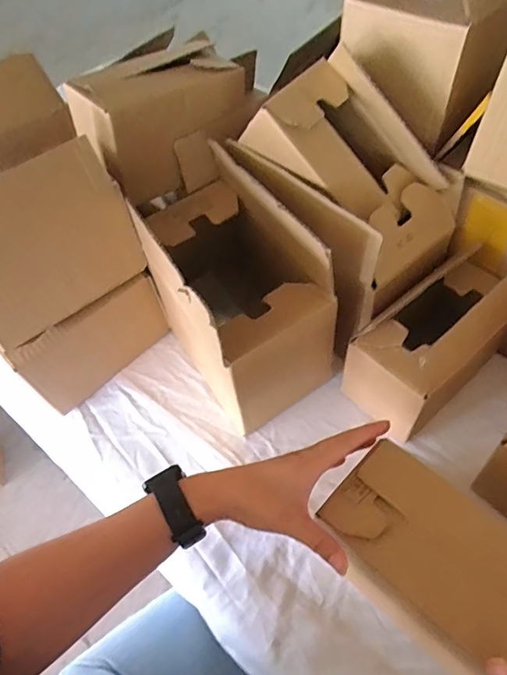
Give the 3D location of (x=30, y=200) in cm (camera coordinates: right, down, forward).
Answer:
(-20.5, -12.6, 44.7)

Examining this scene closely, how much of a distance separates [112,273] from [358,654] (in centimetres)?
44.6

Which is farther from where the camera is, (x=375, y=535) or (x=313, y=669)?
(x=313, y=669)

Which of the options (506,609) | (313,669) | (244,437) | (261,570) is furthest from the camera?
(244,437)

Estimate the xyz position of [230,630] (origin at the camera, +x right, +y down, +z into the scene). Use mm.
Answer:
(-22, 284, 472)

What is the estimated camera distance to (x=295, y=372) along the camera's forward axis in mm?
530

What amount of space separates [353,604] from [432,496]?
14.7 centimetres

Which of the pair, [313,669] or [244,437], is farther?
[244,437]

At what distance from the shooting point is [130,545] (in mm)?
359

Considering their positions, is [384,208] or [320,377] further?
[320,377]

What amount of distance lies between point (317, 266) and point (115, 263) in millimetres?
225

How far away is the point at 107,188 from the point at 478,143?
358 mm

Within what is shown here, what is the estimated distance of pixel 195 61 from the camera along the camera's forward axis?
54.4 cm

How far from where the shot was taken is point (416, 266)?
51.3cm

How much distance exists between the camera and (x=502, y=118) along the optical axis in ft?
1.397

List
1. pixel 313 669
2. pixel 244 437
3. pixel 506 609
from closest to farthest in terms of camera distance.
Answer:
1. pixel 506 609
2. pixel 313 669
3. pixel 244 437

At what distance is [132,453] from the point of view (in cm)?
57.5

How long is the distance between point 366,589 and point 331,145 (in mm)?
434

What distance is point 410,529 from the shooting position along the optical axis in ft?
1.284

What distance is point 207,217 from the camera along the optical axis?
1.825 ft

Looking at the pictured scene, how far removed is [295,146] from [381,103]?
0.321ft

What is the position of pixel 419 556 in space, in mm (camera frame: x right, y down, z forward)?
(129, 170, 379)

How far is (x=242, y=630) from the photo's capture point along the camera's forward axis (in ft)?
1.538
